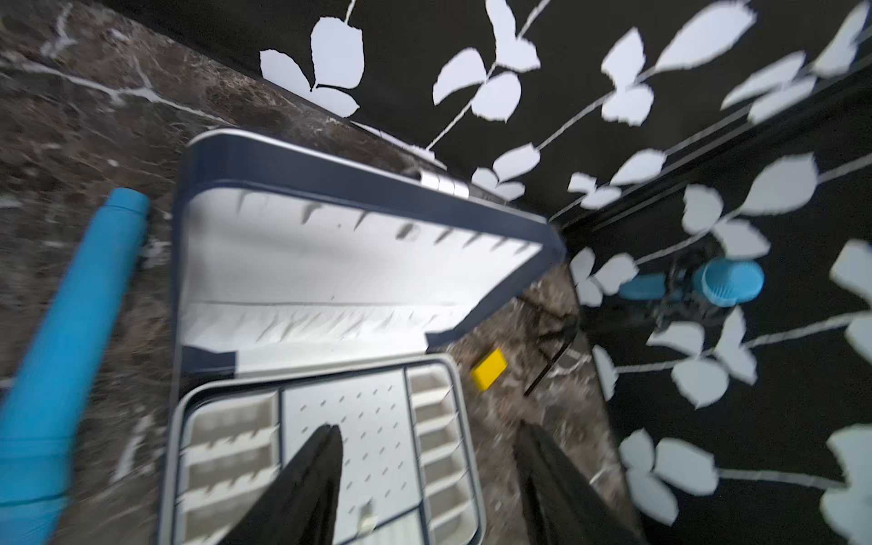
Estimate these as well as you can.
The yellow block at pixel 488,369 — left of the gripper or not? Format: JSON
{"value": false}

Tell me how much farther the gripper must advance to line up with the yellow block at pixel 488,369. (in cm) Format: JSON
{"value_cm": 26.0}

